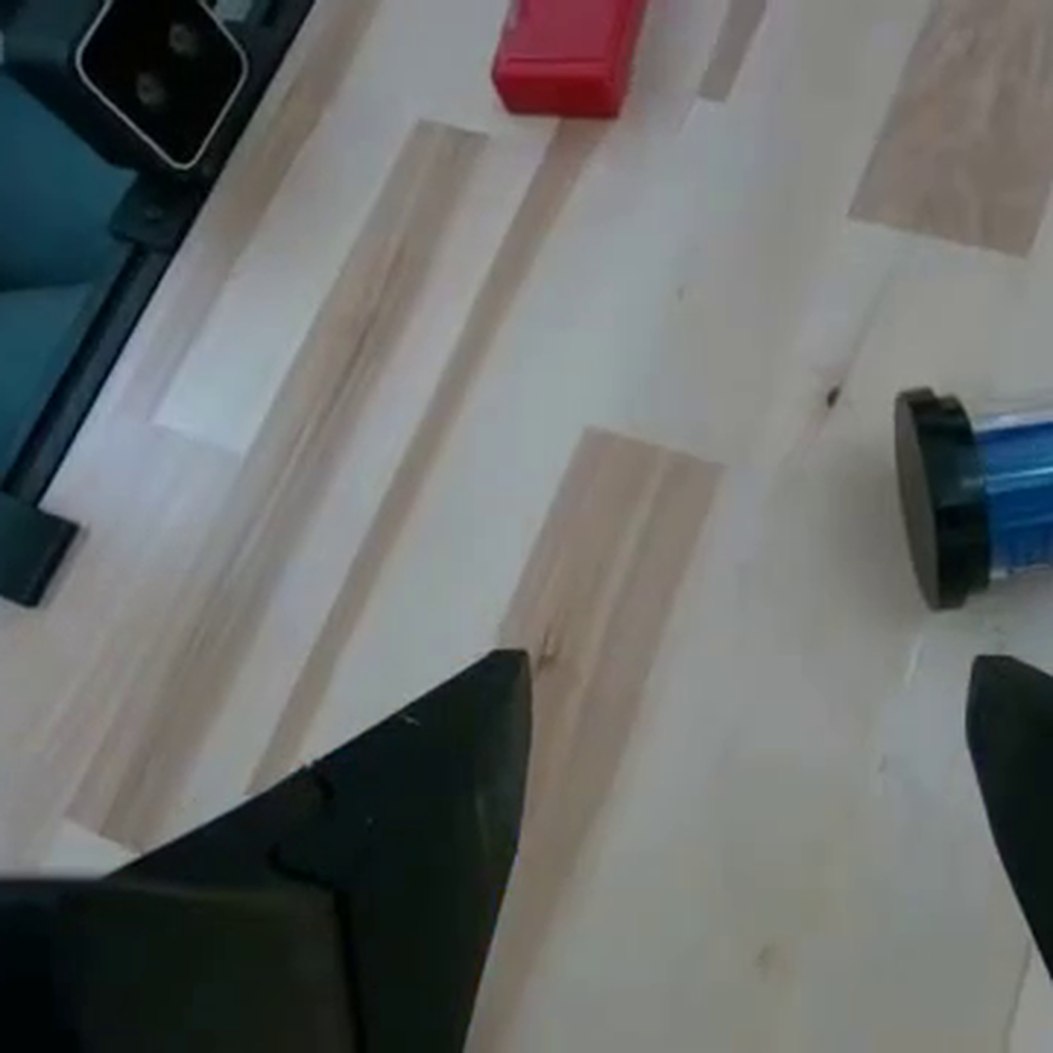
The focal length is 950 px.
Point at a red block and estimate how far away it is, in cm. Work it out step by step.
Pixel: (565, 42)
Opposite edges: (495, 58), (630, 58)
Apparent size = 630 - 495 = 135 px
True size ≈ 3.7 cm
Distance = focal length * true size / apparent size = 950 * 3.7 / 135 = 26.0 cm
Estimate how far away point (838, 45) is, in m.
0.259
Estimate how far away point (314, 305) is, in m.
0.265
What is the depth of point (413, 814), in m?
0.070
